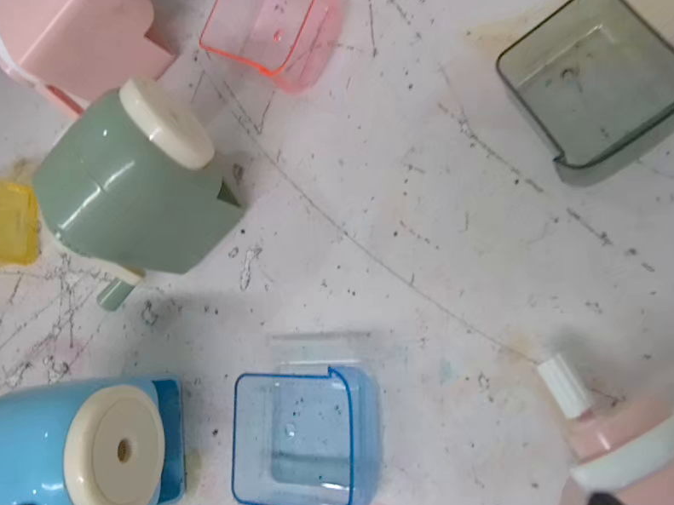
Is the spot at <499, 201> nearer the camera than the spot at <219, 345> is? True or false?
true
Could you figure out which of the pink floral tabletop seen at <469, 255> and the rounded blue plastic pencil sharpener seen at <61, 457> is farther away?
the pink floral tabletop
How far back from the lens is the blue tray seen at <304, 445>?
27.0cm
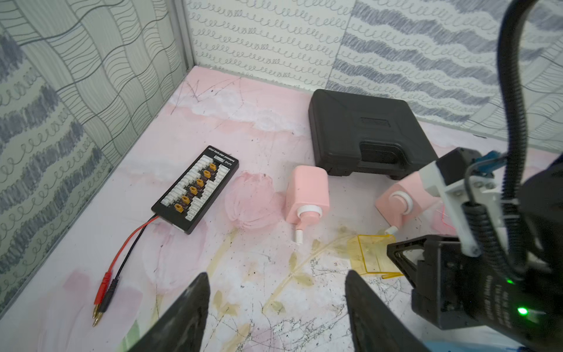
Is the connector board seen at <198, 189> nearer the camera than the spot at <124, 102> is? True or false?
true
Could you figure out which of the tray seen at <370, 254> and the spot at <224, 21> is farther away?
the spot at <224, 21>
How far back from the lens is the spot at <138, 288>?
25.7cm
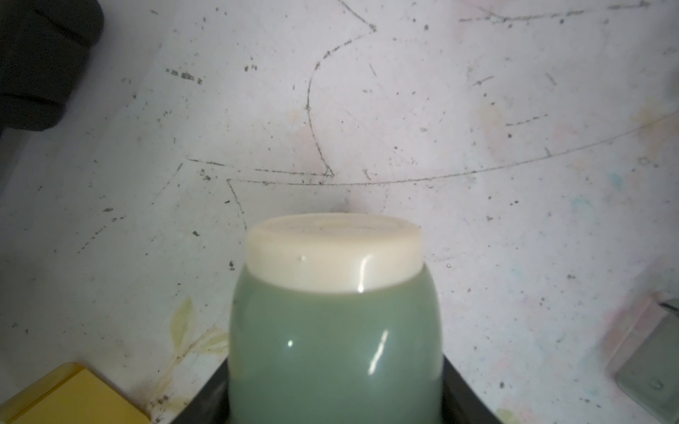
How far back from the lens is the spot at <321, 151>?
12.6cm
